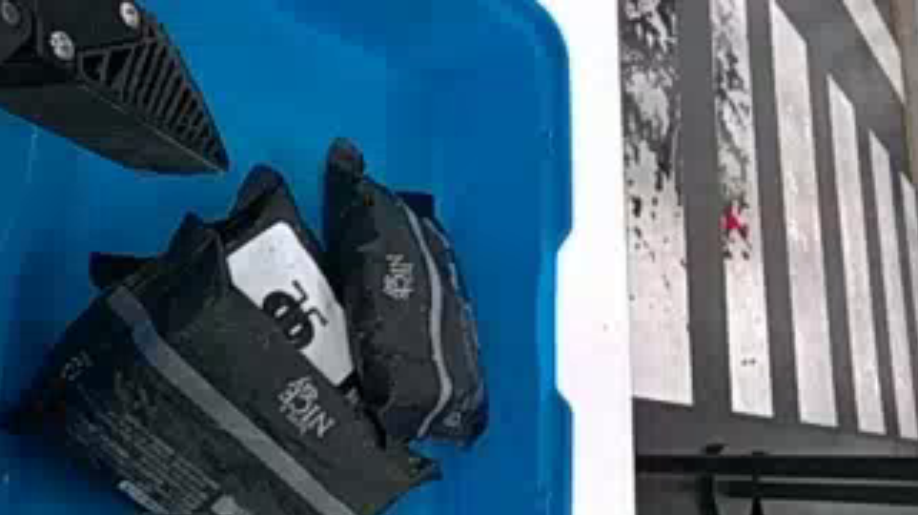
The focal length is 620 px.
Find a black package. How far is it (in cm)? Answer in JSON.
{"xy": [396, 270], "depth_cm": 26.2}
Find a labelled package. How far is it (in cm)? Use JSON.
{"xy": [178, 393], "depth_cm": 20.2}
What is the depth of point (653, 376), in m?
2.011
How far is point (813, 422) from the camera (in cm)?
294.8
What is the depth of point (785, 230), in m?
2.973
